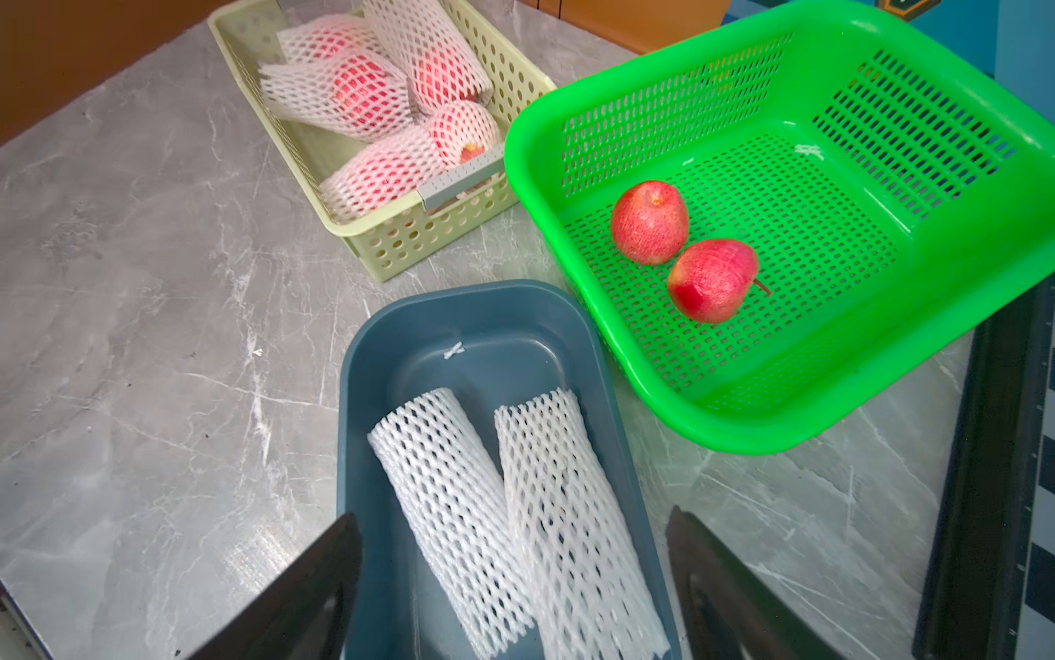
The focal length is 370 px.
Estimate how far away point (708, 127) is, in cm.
37.7
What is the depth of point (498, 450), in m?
0.277
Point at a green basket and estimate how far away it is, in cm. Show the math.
Position in the image: (526, 143)
Edges: (709, 33), (911, 369)
Size in the image = √((911 - 709)² + (369 - 33)²) = 392 px
True size ≈ 28.1 cm
Distance = focal length × true size / size in the image = 370 × 28.1 / 392 = 26.5 cm
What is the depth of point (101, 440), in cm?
27.9
